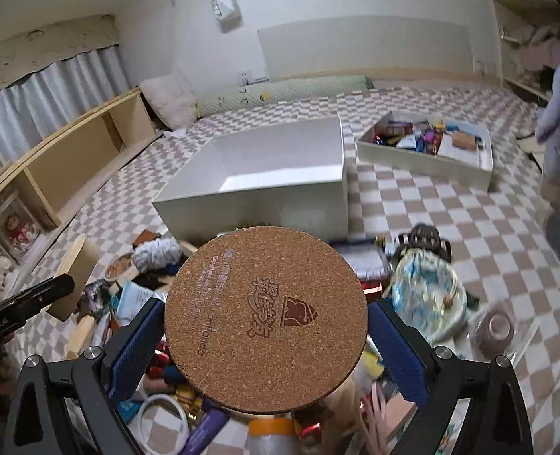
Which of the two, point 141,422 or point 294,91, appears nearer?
point 141,422

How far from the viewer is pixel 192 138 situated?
3.111 ft

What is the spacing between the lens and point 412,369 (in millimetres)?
65

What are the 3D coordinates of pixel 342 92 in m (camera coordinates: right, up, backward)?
(0.294, 0.620, -0.988)

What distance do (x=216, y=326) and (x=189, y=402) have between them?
0.20m

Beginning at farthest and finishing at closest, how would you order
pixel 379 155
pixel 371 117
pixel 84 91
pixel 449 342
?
1. pixel 84 91
2. pixel 371 117
3. pixel 379 155
4. pixel 449 342

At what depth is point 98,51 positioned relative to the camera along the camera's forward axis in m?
0.86

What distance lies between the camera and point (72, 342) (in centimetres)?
25.9

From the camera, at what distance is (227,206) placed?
1.117 ft

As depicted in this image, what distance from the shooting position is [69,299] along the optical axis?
0.16m

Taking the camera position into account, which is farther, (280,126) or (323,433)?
(280,126)

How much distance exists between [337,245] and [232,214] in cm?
15.3

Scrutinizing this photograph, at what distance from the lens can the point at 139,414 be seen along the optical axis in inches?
7.75

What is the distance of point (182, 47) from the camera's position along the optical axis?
1033mm

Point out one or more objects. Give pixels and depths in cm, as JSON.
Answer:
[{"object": "shallower tray", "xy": [425, 159], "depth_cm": 42.0}, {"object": "round cork coaster", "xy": [266, 331], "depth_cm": 9.6}]

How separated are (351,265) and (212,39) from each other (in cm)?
134.5

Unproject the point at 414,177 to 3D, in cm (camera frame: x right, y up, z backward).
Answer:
(27.9, 10.4, -44.8)

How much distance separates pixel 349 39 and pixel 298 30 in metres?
0.25
